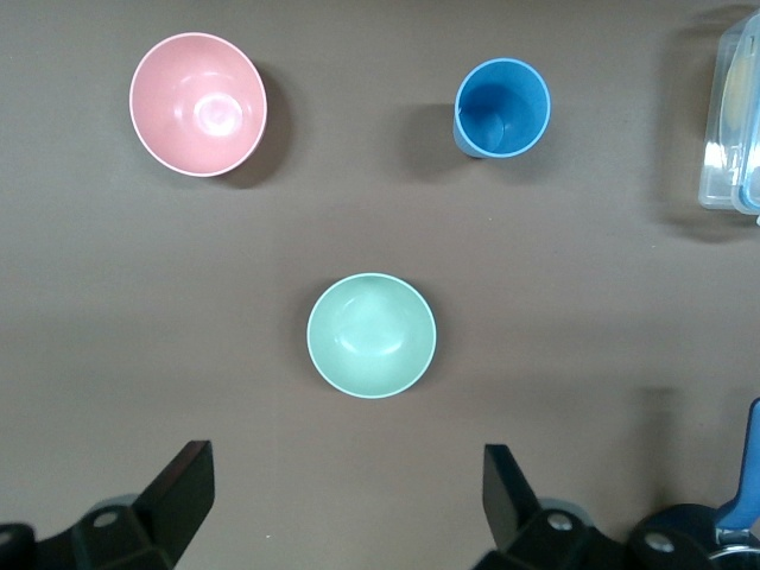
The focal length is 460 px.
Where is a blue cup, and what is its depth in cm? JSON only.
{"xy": [502, 107], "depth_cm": 47.9}
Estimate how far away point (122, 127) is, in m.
0.506
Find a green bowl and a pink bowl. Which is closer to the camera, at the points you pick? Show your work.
Green bowl: pixel (371, 331), depth ≈ 53.6 cm
Pink bowl: pixel (196, 92), depth ≈ 48.6 cm
Comparison: 48.6 < 53.6
Closer to the camera: pink bowl
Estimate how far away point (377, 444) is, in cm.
56.0
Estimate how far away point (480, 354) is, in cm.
54.2
